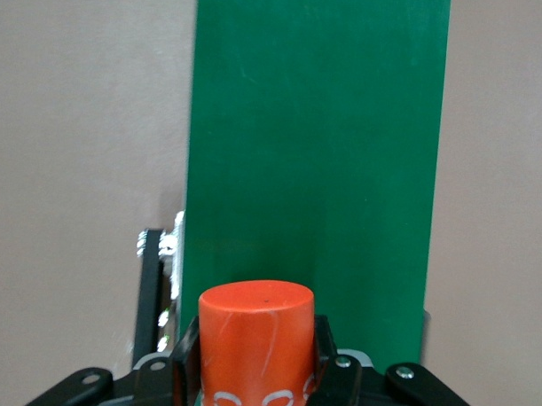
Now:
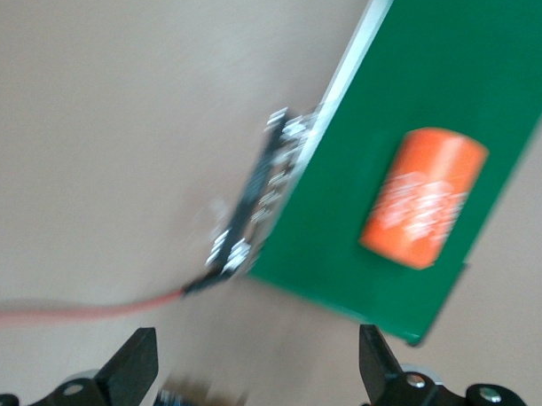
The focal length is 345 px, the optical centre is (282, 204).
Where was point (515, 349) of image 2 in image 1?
[531, 347]
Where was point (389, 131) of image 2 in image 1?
[263, 216]
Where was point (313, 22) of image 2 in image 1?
[149, 114]
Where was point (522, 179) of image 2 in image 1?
[454, 171]
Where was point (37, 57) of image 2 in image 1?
out of view
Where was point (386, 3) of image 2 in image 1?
[192, 80]
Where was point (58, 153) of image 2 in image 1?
out of view
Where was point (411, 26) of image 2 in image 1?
[233, 92]
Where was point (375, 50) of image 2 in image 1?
[204, 137]
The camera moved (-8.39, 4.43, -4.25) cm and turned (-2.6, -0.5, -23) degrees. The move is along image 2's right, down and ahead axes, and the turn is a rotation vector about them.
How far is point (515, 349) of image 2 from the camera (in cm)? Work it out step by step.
In image 1: (531, 347)
Lens distortion: small
Without the rotation = (531, 347) rotated by (2.6, 0.5, 23) degrees = (458, 414)
Disparity in y = 414 - 349 = 65 px
Pixels from centre = 414 - 204 = 210 px
Depth = (focal length * move down - pixels from centre * move ahead) / disparity = (345 * 4.43 - 210 * (-4.25)) / 65 = (1528.35 - (-892.5)) / 65 = 2420.85 / 65 = 37.2 cm
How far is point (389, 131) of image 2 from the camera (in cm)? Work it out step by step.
In image 1: (263, 216)
Lens distortion: small
Without the rotation = (263, 216) rotated by (2.6, 0.5, 23) degrees = (266, 193)
Disparity in x = 266 - 389 = -123 px
Pixels from centre = 266 - 282 = -16 px
Depth = (focal length * move right - pixels from centre * move ahead) / disparity = (345 * (-8.39) - (-16) * (-4.25)) / (-123) = (-2894.55 - 68) / (-123) = -2962.55 / (-123) = 24.1 cm
